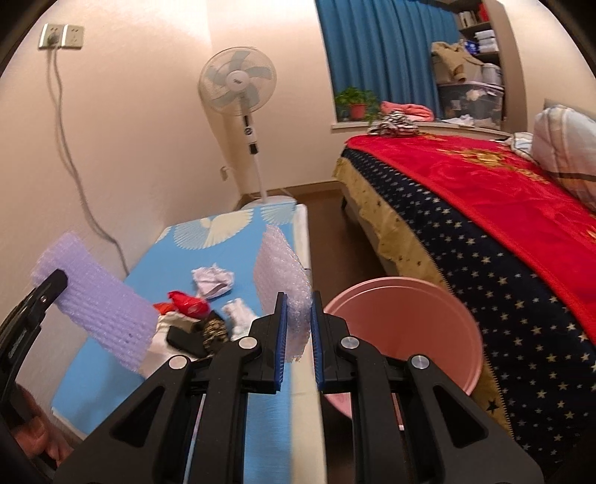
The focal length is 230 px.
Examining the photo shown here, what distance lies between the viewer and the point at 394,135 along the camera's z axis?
859 millimetres

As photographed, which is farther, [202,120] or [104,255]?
[202,120]

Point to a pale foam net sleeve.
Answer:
(279,270)

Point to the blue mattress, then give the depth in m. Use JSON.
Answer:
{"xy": [209, 246], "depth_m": 0.561}

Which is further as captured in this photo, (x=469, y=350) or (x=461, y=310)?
(x=461, y=310)

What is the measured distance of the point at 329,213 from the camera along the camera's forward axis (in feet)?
4.60

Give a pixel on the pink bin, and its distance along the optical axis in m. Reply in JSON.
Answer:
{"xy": [402, 320], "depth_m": 0.376}

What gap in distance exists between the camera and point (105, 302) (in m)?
0.15

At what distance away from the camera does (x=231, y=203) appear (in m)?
1.46

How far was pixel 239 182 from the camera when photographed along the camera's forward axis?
164.4 centimetres

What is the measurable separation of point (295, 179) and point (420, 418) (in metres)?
1.69

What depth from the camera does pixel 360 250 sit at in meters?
1.05

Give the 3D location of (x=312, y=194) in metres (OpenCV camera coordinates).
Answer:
(0.115, -0.379, 1.713)

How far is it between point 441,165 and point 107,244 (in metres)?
0.84

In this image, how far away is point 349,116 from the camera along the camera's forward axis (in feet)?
5.35

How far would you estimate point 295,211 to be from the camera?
0.60 m

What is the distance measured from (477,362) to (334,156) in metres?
1.59

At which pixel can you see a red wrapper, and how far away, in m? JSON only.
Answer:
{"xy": [188, 303], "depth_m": 0.302}

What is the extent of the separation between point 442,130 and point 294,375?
6.489 ft

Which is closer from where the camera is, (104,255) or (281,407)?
(281,407)

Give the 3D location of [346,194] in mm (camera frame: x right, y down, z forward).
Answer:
(255, -257, 1145)
